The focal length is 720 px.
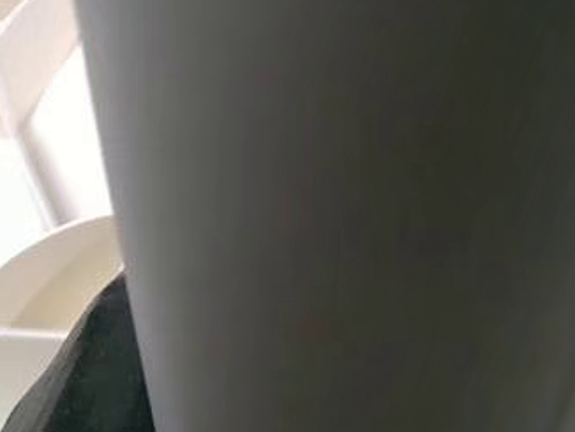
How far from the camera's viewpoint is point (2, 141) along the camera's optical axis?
0.298 m

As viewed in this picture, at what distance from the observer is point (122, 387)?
6.3 cm

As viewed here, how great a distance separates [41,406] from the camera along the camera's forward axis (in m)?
0.062

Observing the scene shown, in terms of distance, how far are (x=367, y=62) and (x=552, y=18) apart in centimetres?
1.1

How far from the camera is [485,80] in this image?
0.045 meters

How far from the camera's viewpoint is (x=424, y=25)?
4.4cm

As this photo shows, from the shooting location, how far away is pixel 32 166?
0.284 meters

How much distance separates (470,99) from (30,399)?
4.7cm

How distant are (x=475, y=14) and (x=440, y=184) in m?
0.011

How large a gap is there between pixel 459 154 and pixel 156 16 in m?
0.023

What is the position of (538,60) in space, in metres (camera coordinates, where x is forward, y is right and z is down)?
(0.044, 0.016, -0.010)

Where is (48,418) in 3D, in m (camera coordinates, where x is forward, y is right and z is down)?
(0.060, -0.020, 0.017)

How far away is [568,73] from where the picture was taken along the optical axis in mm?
45

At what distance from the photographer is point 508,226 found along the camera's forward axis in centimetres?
5.0

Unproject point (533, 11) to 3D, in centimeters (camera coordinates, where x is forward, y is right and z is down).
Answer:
(4.3, 1.5, -1.2)

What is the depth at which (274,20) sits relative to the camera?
45 millimetres

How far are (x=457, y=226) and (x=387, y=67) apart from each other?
13 mm
